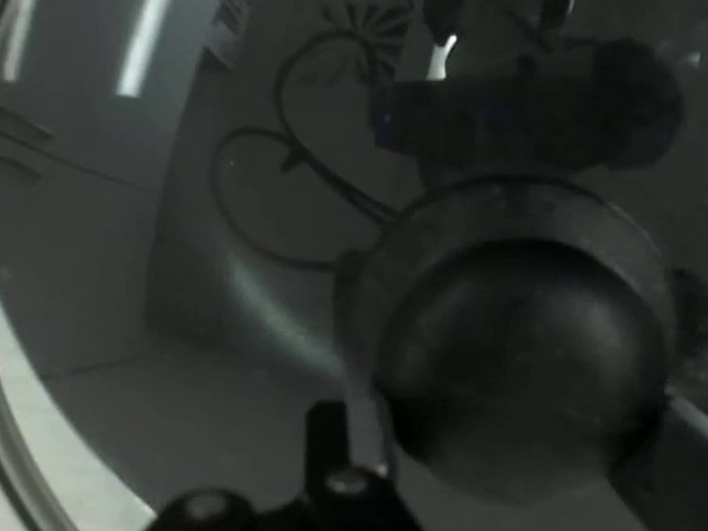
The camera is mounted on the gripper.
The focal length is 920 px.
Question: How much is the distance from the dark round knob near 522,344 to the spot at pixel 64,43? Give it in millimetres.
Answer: 132 millimetres

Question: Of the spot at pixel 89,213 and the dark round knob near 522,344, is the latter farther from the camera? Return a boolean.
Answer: false

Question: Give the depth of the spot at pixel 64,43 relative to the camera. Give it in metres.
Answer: 0.22 metres

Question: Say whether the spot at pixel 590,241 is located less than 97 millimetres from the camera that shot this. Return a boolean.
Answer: false

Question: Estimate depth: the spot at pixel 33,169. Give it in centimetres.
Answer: 22 centimetres

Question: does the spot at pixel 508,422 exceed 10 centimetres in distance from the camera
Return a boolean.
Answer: true

